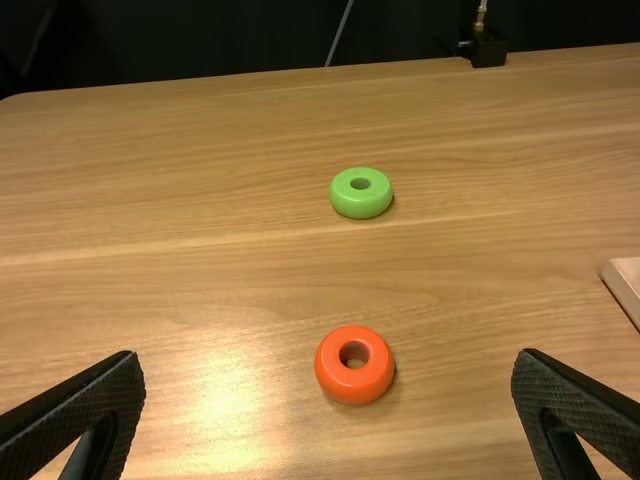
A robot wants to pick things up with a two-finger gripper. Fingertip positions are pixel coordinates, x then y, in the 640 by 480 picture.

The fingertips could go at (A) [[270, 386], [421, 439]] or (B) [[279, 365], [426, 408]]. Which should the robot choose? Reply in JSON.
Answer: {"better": "B", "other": "slips"}

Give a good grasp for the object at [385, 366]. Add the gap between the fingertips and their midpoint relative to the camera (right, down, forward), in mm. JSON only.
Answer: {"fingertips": [[296, 369], [411, 373]], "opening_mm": 64, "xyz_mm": [17, 75, 218]}

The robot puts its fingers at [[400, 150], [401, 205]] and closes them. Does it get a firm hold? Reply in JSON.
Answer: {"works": false, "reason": "slips"}

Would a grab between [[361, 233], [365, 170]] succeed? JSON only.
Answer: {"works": true}

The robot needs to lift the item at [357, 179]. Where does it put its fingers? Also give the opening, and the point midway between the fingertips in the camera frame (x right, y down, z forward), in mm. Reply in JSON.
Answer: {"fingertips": [[317, 198], [404, 199]], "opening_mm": 73, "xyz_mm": [31, -33, 331]}

